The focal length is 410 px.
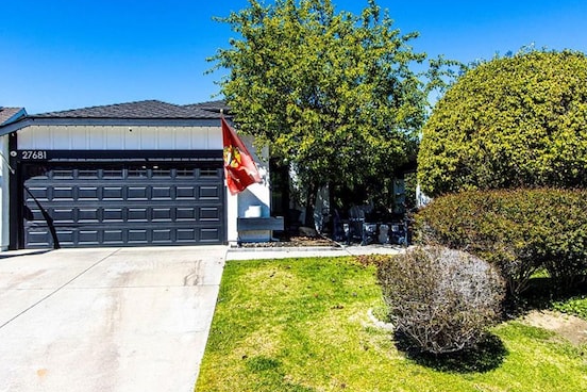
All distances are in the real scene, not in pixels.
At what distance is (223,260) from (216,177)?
313cm

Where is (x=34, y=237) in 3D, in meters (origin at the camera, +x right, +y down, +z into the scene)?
(-6.95, 1.10, 11.34)

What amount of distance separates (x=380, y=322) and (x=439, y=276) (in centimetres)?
155

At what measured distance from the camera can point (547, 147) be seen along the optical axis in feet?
19.0

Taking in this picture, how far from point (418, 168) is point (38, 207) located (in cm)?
991

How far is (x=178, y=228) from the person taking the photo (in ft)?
37.7

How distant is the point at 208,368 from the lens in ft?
14.2

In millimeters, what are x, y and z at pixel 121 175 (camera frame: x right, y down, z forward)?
(-4673, -566, 11431)

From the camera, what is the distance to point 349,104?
33.2ft

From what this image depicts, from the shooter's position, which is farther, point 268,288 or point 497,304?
point 268,288

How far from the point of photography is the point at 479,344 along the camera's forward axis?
464cm

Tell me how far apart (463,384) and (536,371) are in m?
0.88

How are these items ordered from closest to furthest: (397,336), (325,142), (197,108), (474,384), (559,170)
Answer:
(474,384) → (397,336) → (559,170) → (325,142) → (197,108)

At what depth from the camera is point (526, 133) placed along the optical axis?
5.84m

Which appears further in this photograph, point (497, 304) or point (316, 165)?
point (316, 165)

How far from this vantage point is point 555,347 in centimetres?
466

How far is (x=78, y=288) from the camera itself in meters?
7.27

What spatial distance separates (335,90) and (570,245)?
21.4 ft

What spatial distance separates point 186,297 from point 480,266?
4.40 meters

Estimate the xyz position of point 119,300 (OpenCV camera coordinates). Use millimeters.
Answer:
(-2705, 1631, 6541)

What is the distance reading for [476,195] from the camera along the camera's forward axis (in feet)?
18.4

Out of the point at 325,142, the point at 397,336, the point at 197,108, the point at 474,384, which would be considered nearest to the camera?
the point at 474,384

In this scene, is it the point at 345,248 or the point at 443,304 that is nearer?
the point at 443,304
